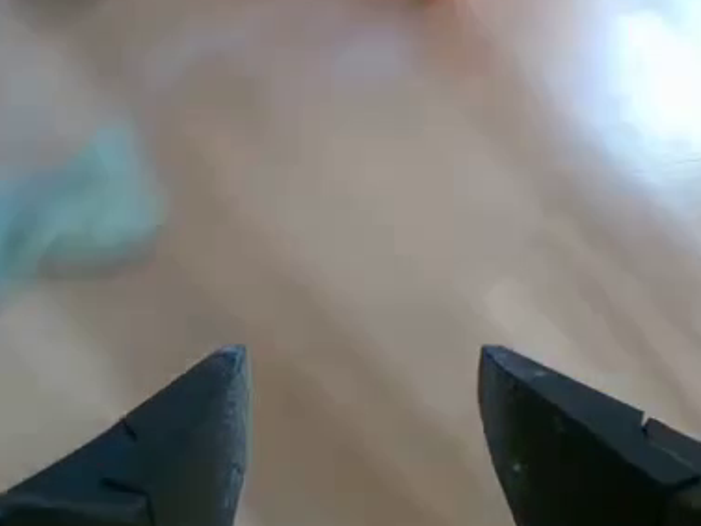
Determine whether the scrap @ (17, 235) is located at a distance greater than 9 inches from the camera.
A) No B) Yes
A) No

How far away does the spot at (515, 474) sit from the point where this was shot?
A) 8.5 inches B) 13.0 inches C) 3.6 inches D) 5.6 inches
C) 3.6 inches

Compute the depth of the spot at (558, 346) in camera coordinates.
A) 7.3 inches B) 14.7 inches C) 3.7 inches D) 1.8 inches
A) 7.3 inches

Tell me if the spot at (142, 428) is farther away than the spot at (132, 287).
A) No B) Yes
A) No

Which of the spot at (519, 372) and the spot at (311, 381) is at the front, depth-wise?
A) the spot at (311, 381) B) the spot at (519, 372)
B) the spot at (519, 372)

